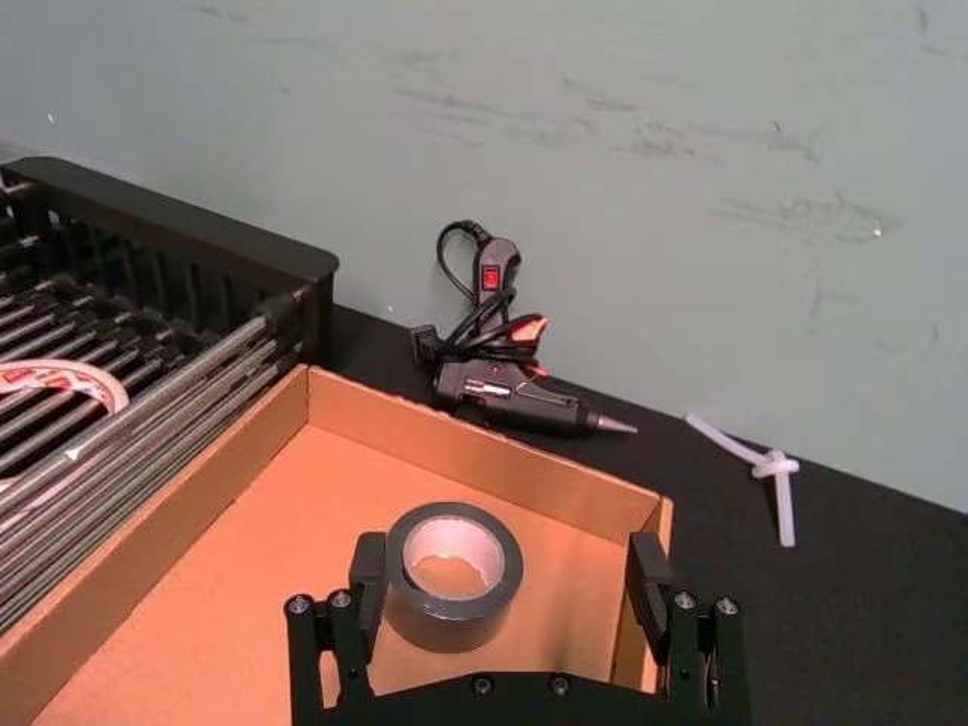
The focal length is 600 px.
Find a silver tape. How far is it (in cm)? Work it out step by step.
Pixel: (445, 616)
Edges: (453, 651), (456, 503)
Span in the image = √((456 - 453)² + (651 - 503)²) = 148 px
Actual span ≈ 6.1 cm
Depth = focal length · actual span / span in the image = 600 · 6.1 / 148 = 24.7 cm
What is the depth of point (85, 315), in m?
0.360
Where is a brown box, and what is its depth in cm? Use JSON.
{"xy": [162, 631], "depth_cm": 23.1}
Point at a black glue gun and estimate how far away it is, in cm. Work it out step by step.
Pixel: (486, 366)
Edges: (436, 398), (545, 326)
Span in the image = √((545 - 436)² + (398 - 326)²) = 131 px
Actual span ≈ 7.8 cm
Depth = focal length · actual span / span in the image = 600 · 7.8 / 131 = 35.7 cm
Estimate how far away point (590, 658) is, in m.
0.252
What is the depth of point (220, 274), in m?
0.320
